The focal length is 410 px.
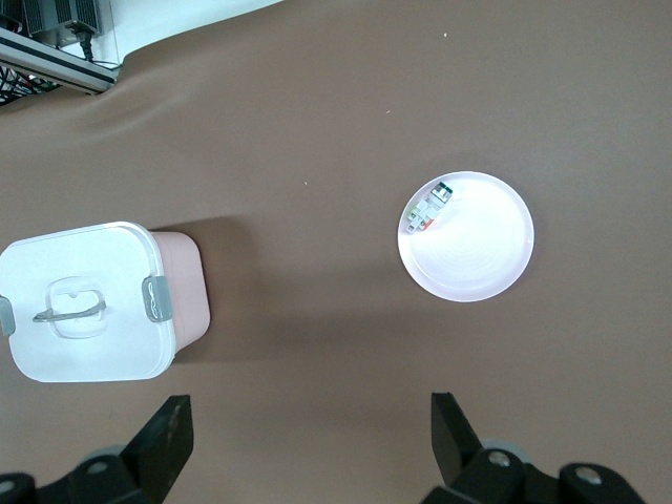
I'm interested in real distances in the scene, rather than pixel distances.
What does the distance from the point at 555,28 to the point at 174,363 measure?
2.698ft

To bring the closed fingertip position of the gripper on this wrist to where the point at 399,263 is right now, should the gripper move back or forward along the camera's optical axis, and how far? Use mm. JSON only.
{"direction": "forward", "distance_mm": 459}

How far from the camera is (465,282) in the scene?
59.1cm

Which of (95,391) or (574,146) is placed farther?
(95,391)

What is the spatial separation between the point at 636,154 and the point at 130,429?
99.7cm

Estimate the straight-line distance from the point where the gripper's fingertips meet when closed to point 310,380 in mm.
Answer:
551

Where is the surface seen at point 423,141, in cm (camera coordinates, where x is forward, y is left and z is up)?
(59.3, -12.4, 16.4)

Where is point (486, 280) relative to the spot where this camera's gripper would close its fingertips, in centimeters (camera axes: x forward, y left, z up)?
(41.6, -22.3, 2.1)

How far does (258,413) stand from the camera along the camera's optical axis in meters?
0.729

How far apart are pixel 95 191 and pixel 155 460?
32.25 inches

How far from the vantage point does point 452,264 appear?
595 mm

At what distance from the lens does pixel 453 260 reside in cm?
59.4

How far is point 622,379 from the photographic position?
0.544 metres

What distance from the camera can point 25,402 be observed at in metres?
0.922

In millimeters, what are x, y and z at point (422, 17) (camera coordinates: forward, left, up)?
(575, -120, 337)

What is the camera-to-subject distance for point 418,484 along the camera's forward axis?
2.130 feet

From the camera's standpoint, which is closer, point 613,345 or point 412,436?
point 613,345

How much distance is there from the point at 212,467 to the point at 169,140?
62.2 cm

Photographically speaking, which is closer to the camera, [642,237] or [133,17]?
[642,237]

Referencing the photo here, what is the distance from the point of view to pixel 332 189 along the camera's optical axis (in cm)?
64.4

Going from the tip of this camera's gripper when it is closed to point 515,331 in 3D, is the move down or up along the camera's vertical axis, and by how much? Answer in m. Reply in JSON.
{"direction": "down", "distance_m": 0.052}

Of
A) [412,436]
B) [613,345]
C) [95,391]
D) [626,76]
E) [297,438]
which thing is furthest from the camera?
[95,391]

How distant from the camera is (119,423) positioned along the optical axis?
83.8 centimetres

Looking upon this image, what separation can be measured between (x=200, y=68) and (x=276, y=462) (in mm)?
708

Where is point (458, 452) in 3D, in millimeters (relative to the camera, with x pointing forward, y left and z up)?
(114, -34, -56)

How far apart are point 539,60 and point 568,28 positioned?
0.159 feet

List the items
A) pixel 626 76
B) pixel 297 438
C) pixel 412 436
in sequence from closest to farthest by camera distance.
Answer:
pixel 626 76, pixel 412 436, pixel 297 438
